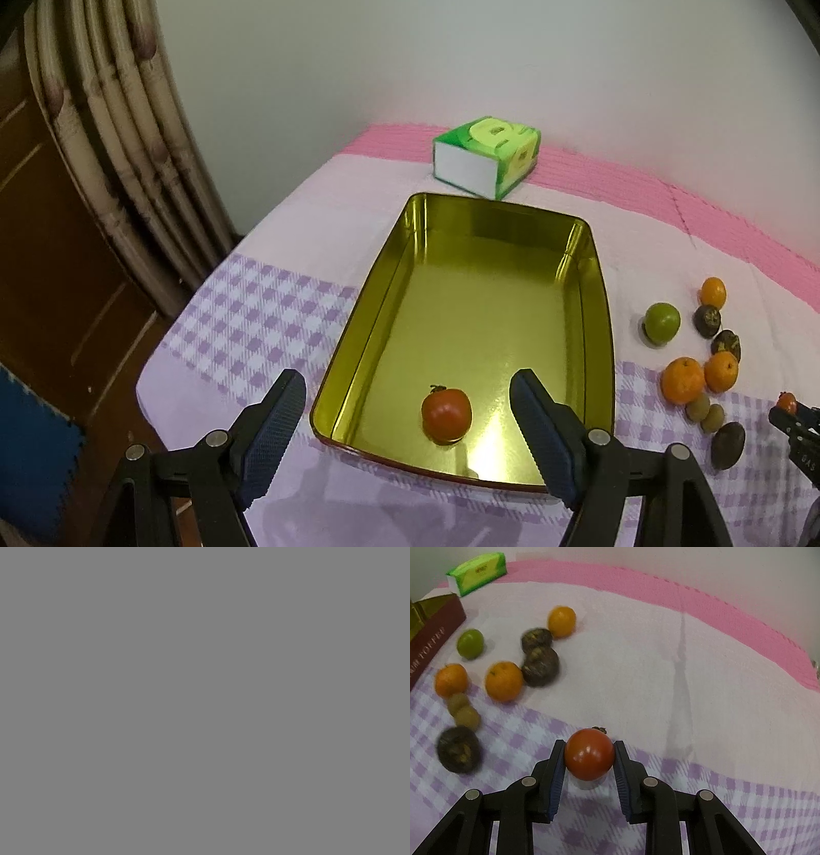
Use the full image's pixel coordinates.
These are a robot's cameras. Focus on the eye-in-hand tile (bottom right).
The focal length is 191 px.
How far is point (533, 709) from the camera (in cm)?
17.0
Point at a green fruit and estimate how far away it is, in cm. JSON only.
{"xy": [470, 643], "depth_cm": 18.6}
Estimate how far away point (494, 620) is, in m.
0.249
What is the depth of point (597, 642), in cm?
22.0
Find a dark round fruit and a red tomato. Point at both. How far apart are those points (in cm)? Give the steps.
Dark round fruit: at (458, 750), depth ≈ 11.4 cm
Red tomato: at (589, 754), depth ≈ 10.2 cm
Difference in the image plane ≈ 9.8 cm
Depth difference = 11.4 − 10.2 = 1.2 cm
Distance = √(difference in the image plane² + depth difference²) = √(9.8² + 1.2²) = 9.9 cm
